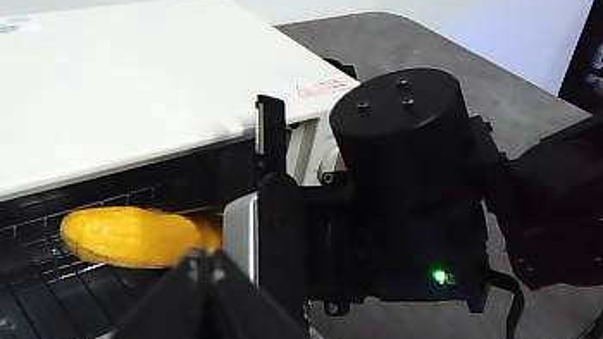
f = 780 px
Question: Tell me the sideways distance I'd have to cover to line up with the corn.
[1] right: 1.7 in
[2] left: 1.7 in
Answer: [2]

Question: What is the distance that the fingertips are from the oven?
[1] 31.4 in
[2] 7.1 in
[3] 14.9 in
Answer: [3]

Question: The corn: how far in front of the fingers, along the direction the hand points?
[1] 6.5 in
[2] 3.6 in
[3] 11.8 in
Answer: [3]

